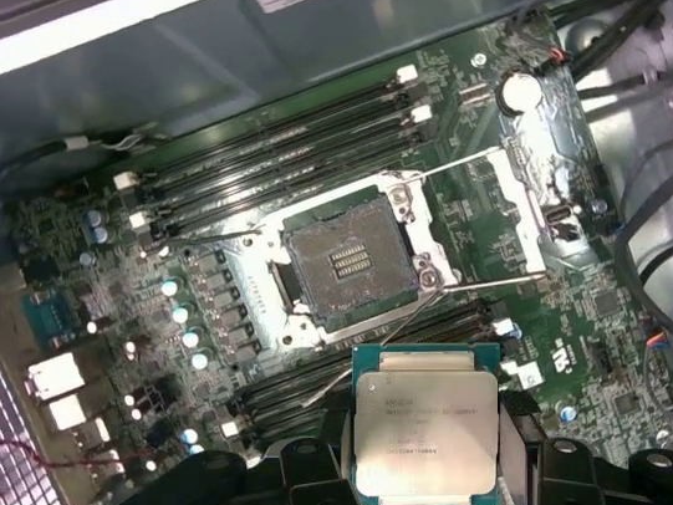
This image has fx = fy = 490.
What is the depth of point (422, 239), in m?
0.26
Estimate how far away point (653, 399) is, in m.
0.27
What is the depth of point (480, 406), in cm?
14.4
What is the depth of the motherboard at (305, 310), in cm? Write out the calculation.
Physical size: about 30.3 cm
Edge pixels: (32, 384), (616, 228)
Size in the image = sqrt((616 - 32)^2 + (384 - 228)^2) = 604 px
Depth = focal length * physical size / size in the image = 490 * 30.3 / 604 = 24.6 cm
